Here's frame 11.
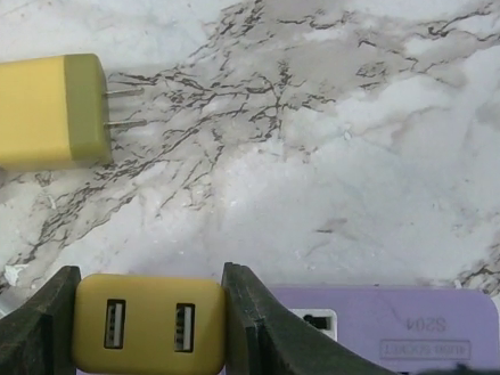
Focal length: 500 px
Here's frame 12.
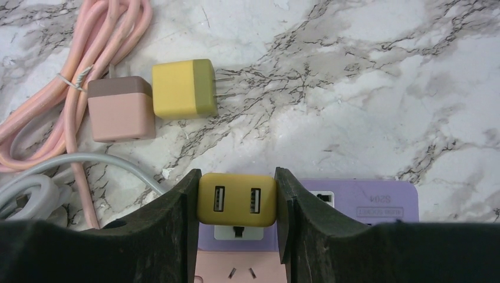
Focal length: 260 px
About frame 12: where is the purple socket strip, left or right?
Right.

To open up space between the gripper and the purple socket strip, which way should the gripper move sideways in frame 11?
Left.

